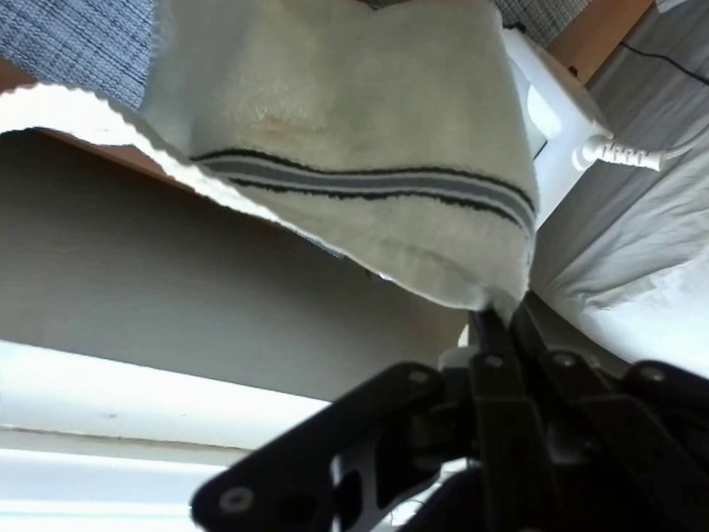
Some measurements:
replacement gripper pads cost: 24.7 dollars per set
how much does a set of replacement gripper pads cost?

24.7 dollars

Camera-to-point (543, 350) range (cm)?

13.1 centimeters, roughly.

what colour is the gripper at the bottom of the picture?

the gripper is black.

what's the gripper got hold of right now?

it's holding the corner of a striped, off-white towel.

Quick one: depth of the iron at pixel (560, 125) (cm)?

Somewhere near 35.9 centimeters.

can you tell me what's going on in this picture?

a black gripper is pinching the corner of a cream towel with dark and grey stripes, with a white corded appliance and some pale fabric nearby.

